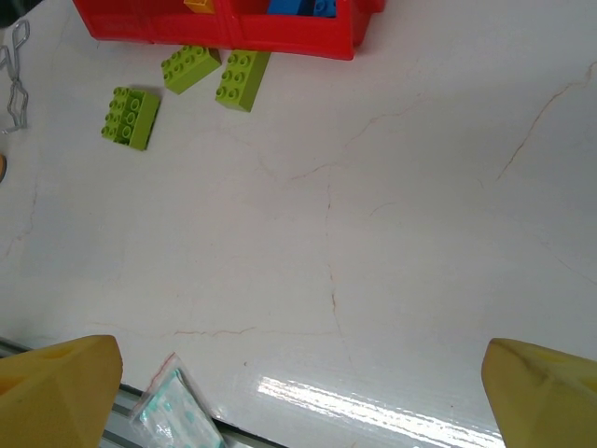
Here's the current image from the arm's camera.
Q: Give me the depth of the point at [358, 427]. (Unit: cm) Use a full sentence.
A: The camera is separated from the point at [358, 427] by 26.5 cm.
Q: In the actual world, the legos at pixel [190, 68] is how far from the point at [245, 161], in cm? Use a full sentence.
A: The vector from the legos at pixel [190, 68] to the point at [245, 161] has a length of 12.0 cm.
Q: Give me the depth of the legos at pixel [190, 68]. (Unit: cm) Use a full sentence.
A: The camera is separated from the legos at pixel [190, 68] by 37.3 cm.
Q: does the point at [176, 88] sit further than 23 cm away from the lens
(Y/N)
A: Y
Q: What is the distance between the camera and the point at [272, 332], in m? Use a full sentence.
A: The camera is separated from the point at [272, 332] by 0.309 m.
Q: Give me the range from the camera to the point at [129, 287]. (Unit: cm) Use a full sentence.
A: From the viewpoint of this photo, the point at [129, 287] is 40.3 cm away.
